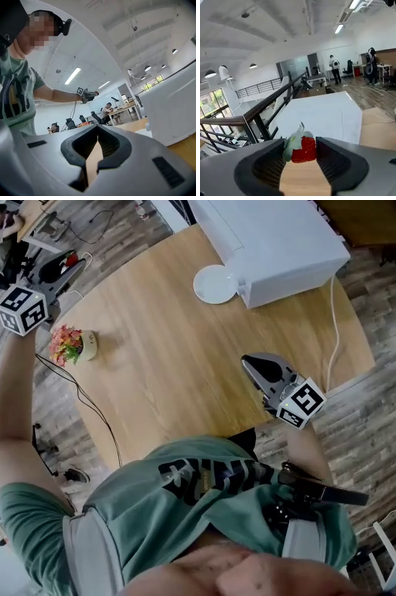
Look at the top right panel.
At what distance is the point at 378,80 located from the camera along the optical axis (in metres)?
2.979

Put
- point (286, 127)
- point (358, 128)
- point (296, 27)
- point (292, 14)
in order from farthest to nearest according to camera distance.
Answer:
point (296, 27)
point (292, 14)
point (286, 127)
point (358, 128)

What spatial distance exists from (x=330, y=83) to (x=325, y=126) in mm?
4991

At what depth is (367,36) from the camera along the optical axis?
315.1 centimetres

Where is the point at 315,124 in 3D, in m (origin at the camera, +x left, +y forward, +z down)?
(-0.088, 0.432, 0.136)

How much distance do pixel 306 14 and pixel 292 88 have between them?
3014mm

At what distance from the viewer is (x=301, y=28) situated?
4.193m

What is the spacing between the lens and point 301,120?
450mm

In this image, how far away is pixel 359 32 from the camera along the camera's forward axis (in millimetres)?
3607

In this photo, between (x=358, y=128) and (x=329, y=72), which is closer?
(x=358, y=128)

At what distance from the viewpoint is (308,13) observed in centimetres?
254.9

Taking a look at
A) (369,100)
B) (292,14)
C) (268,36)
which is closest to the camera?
(369,100)

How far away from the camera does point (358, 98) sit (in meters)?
2.484

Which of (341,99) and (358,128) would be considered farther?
(341,99)

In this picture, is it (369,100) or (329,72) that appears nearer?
(369,100)

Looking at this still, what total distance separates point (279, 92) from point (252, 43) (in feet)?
17.396

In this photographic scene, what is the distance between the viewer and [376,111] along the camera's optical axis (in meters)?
0.623

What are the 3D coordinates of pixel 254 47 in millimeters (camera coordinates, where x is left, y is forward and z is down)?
(2968, 5153, -3458)

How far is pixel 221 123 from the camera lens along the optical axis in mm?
756

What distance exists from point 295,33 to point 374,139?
6178 millimetres

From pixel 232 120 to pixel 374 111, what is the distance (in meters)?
1.268

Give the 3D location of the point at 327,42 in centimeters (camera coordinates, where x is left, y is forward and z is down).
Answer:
(-189.2, 485.0, -351.4)

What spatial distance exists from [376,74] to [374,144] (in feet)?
12.553
